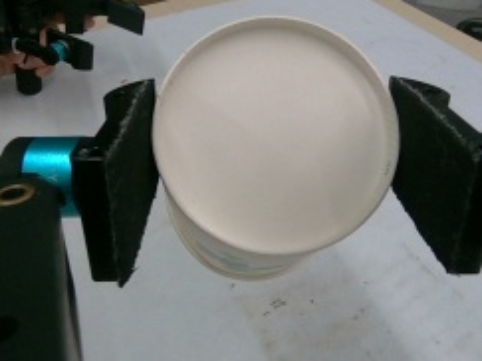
[request] How broad is the white paper cup at (276, 123) (mm)? Digits only.
[reply] 55
[request] From where this photo was taken, how far away is the white paper cup at (276, 123) (mm)? Digits only.
[reply] 98
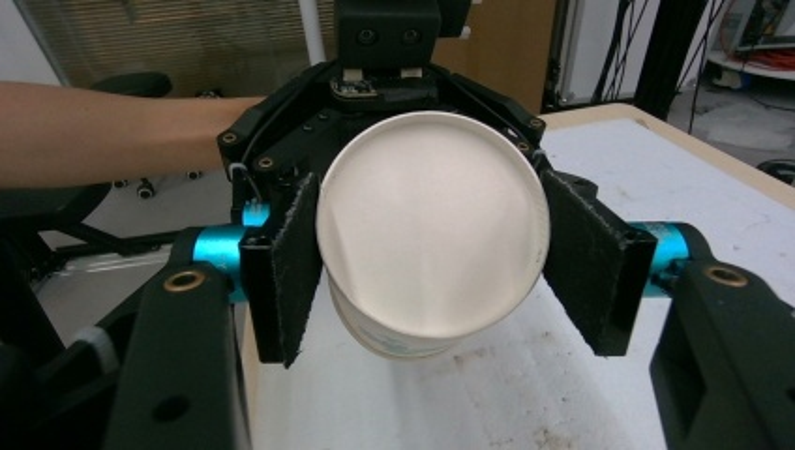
[request] From where this photo was taken, how far away is the white paper cup at (434, 212) (mm)? Digits only.
[reply] 97
